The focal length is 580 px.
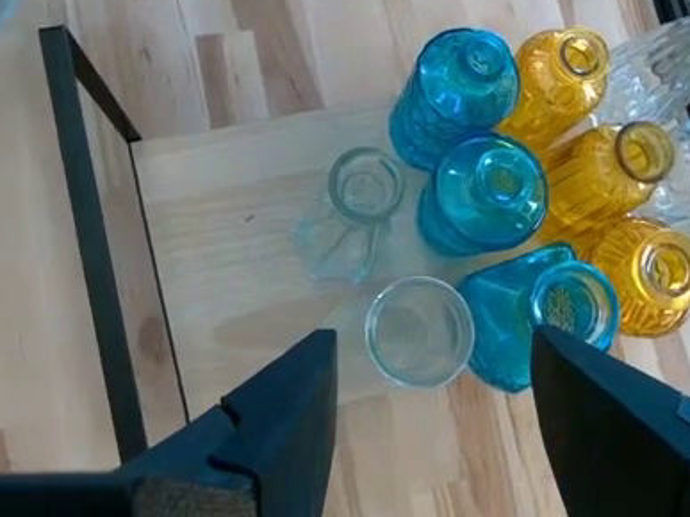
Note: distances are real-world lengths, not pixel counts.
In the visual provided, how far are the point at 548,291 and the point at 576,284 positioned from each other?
1.6 centimetres

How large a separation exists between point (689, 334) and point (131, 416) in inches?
17.07

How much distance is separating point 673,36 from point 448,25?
18.5 centimetres

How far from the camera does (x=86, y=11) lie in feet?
1.45

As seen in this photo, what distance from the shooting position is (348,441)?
0.41 meters

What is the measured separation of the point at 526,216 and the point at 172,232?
21.9cm

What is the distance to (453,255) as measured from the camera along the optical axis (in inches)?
14.41

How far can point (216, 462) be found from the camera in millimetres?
61

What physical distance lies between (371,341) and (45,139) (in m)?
0.31

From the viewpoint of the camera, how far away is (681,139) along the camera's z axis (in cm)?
34.9

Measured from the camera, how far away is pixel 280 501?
0.07m

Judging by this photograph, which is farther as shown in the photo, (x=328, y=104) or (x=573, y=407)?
(x=328, y=104)

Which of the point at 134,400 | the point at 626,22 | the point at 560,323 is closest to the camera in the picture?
the point at 134,400

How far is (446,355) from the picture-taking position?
0.24 m

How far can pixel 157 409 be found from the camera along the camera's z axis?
40.0 cm

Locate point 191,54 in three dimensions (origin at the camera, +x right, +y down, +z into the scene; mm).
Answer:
(-116, -155, 446)

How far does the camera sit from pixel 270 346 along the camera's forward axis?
37.3cm

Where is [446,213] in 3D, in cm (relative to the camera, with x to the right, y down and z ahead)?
(5.7, -2.5, 31.9)

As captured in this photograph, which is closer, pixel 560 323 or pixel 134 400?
pixel 134 400

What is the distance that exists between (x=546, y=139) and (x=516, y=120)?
0.03 metres

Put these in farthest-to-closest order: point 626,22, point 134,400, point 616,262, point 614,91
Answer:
point 626,22 → point 614,91 → point 616,262 → point 134,400

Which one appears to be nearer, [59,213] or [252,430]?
[252,430]

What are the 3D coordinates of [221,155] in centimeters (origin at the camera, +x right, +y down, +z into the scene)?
(-8.1, -6.8, 39.0)
